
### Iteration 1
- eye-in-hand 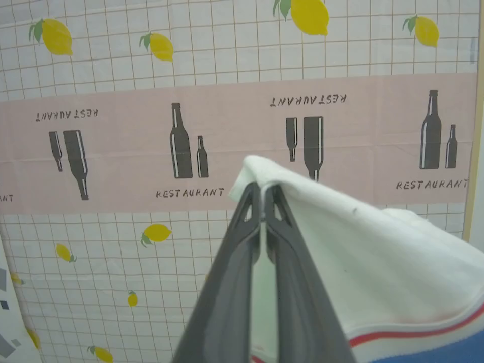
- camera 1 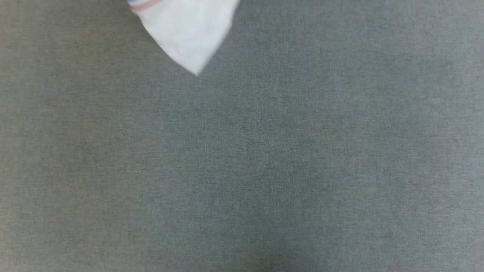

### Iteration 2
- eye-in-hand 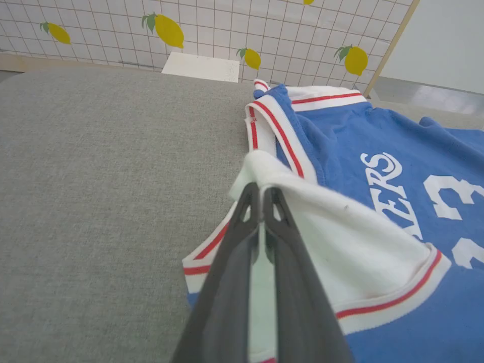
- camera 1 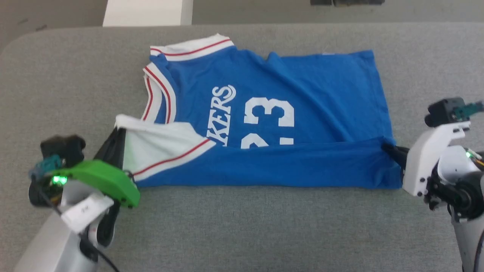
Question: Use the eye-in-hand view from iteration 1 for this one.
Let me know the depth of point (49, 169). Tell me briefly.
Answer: Point (49, 169) has a depth from the camera of 65.2 cm.

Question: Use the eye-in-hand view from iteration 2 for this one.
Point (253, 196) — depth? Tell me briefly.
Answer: The distance from the camera to point (253, 196) is 10.2 cm.

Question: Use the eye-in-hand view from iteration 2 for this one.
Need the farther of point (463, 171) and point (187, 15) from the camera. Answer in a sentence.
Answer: Comparing point (187, 15) and point (463, 171), the more distant object is point (187, 15).

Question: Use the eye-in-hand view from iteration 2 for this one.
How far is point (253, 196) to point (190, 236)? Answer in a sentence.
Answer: Measured point to point, point (253, 196) and point (190, 236) are 10.5 cm apart.

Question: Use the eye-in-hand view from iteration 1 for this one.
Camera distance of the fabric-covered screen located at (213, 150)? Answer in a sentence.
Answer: By my estimate, the fabric-covered screen located at (213, 150) is 60.2 cm from the camera.

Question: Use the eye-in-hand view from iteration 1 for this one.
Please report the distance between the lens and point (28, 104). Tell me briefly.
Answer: The photo places point (28, 104) at a depth of 61.6 cm.

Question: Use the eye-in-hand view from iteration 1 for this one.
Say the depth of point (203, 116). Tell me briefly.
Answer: Point (203, 116) lies at roughly 58.6 cm from the camera.

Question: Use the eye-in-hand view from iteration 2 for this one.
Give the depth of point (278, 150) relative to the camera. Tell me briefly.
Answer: Along the camera's viewing axis, point (278, 150) is 23.4 cm out.

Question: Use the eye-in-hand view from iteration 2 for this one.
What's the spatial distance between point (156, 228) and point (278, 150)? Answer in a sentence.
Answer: The direct distance between point (156, 228) and point (278, 150) works out to 12.8 cm.

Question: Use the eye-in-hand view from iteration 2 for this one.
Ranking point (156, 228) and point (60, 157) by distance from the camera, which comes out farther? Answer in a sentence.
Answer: Depth comparison of point (156, 228) and point (60, 157): the farther is point (60, 157).

